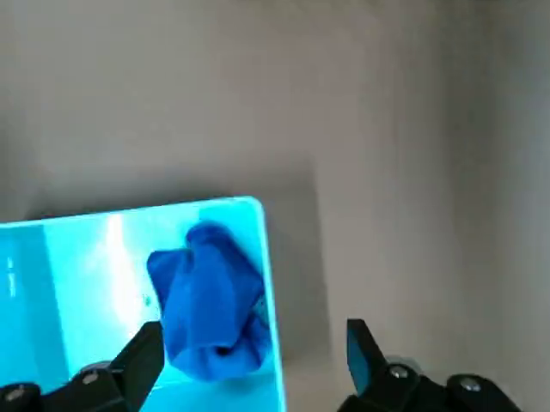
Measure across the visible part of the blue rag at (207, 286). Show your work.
True span: about 16.8 cm
Edges: (194, 227), (228, 378)
Apparent span = sqrt((228 - 194)^2 + (378 - 227)^2) = 155 px
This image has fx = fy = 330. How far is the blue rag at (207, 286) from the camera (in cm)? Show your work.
Depth = focal length * true span / apparent span = 330 * 16.8 / 155 = 35.8 cm
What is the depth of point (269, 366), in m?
0.403
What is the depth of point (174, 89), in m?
0.390
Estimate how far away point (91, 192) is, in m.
0.400
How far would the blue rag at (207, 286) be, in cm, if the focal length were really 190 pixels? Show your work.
Depth = focal length * true span / apparent span = 190 * 16.8 / 155 = 20.6 cm
